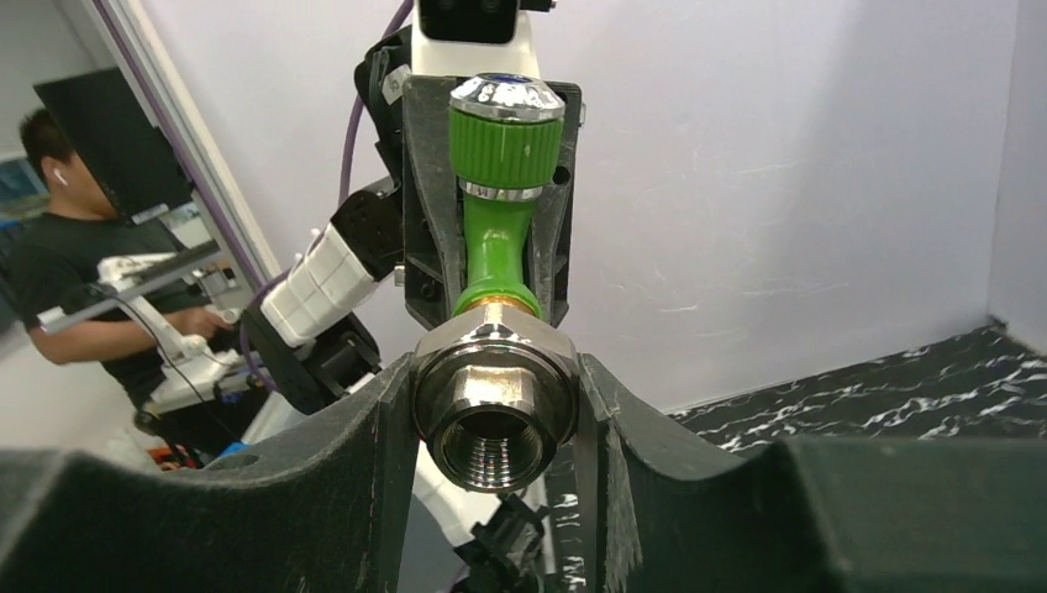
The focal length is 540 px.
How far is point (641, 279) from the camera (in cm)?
79.2
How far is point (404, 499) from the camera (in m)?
0.124
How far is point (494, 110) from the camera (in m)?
0.167
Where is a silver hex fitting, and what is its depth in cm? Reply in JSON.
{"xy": [495, 361], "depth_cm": 11.9}
